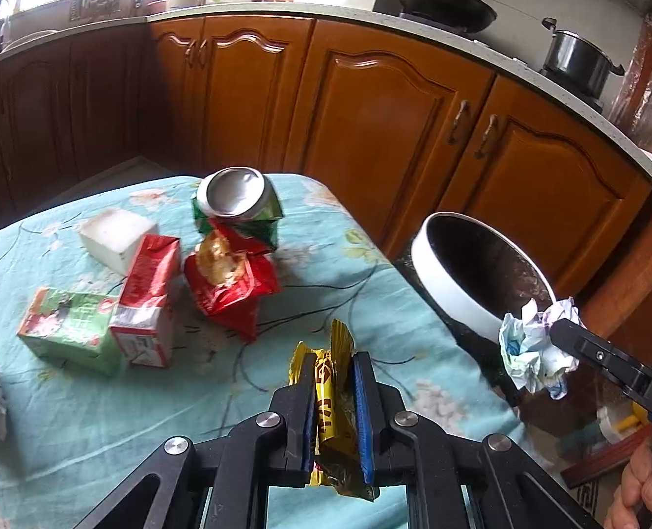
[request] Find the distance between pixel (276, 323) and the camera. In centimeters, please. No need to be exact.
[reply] Approximately 23 centimeters.
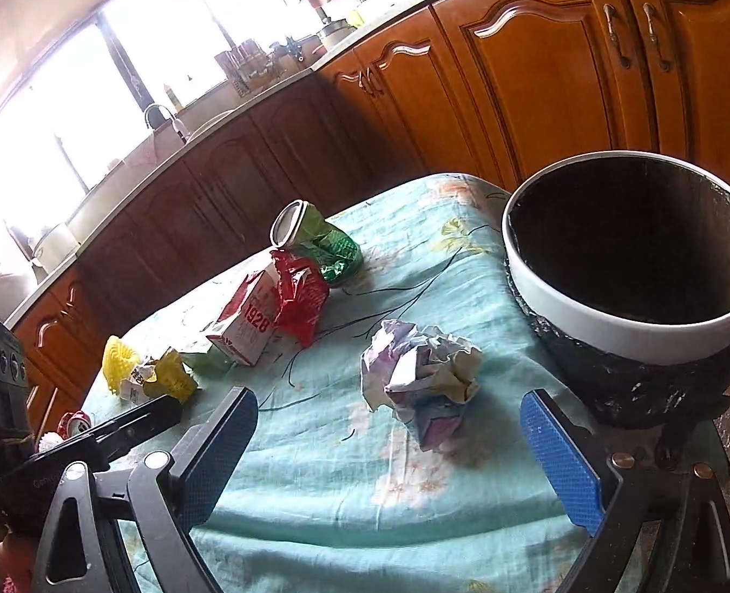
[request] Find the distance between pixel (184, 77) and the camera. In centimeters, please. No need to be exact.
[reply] Approximately 146 centimeters.
